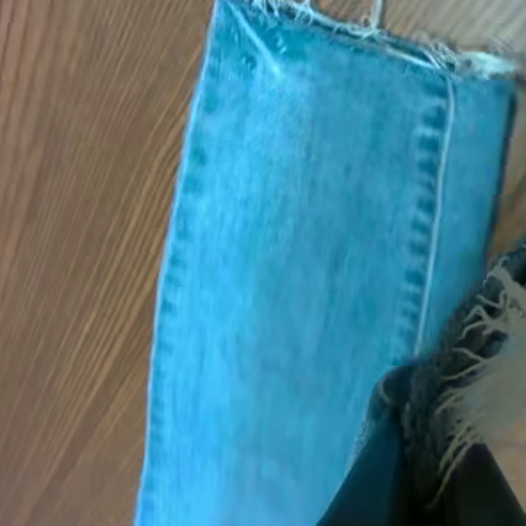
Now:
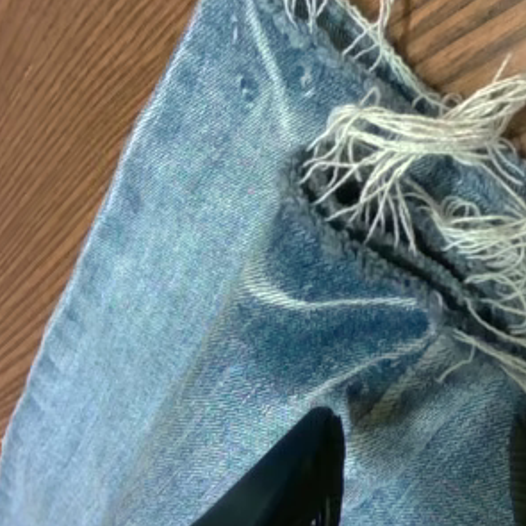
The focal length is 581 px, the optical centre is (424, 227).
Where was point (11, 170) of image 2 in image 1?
[74, 203]
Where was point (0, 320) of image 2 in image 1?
[95, 315]
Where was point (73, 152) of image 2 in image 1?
[118, 163]
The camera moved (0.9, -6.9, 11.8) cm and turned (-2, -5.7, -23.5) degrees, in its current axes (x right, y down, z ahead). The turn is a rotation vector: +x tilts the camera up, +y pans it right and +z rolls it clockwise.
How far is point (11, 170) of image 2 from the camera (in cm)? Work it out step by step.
Same point in image 1: (74, 203)
Lens distortion: too large to triangulate
Estimated depth ≈ 19.2 cm
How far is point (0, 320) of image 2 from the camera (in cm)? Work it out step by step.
Same point in image 1: (95, 315)
Lens distortion: too large to triangulate
Estimated depth ≈ 22.0 cm
